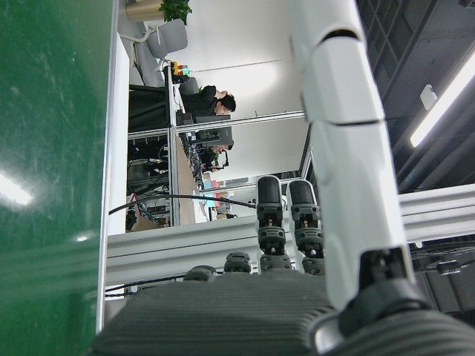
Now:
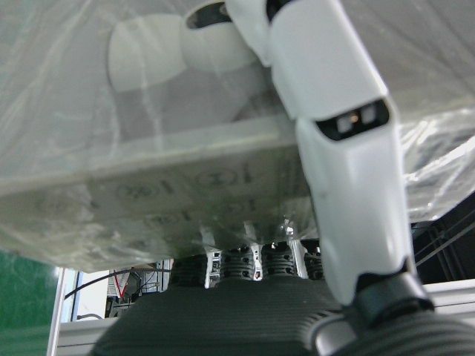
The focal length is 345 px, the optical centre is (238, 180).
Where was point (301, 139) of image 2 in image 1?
moved
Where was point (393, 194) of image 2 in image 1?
moved
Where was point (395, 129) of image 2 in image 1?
moved
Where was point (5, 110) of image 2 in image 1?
out of view
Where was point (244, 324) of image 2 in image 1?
moved
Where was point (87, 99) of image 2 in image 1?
out of view
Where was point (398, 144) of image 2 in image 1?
moved
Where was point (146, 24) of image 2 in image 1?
out of view
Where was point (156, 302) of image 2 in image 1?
on the gripper
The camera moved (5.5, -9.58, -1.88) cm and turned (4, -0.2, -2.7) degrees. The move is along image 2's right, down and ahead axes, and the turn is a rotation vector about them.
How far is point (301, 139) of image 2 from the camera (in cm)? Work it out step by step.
Same point in image 1: it moved, so can't triangulate
Depth ≈ 7.0 cm
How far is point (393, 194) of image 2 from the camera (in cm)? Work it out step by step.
Same point in image 1: it moved, so can't triangulate
Depth ≈ 6.7 cm
